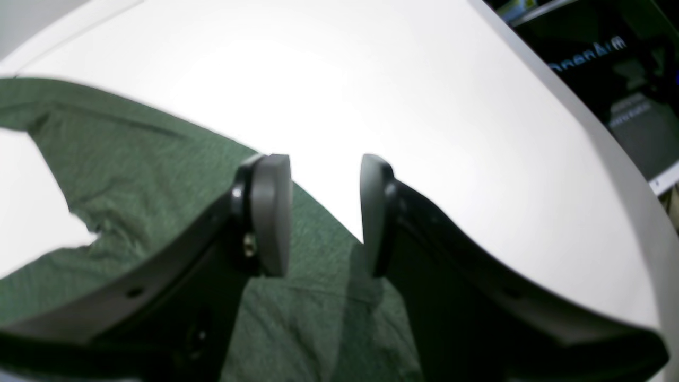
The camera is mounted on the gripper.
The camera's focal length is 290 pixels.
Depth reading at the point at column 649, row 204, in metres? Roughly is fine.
Approximately 0.22 m.

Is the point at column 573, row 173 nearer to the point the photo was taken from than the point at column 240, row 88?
Yep.

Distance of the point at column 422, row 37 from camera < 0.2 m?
Nope.

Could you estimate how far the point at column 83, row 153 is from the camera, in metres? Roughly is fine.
Approximately 0.33 m.

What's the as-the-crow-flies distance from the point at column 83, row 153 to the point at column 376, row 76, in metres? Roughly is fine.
Approximately 0.34 m.

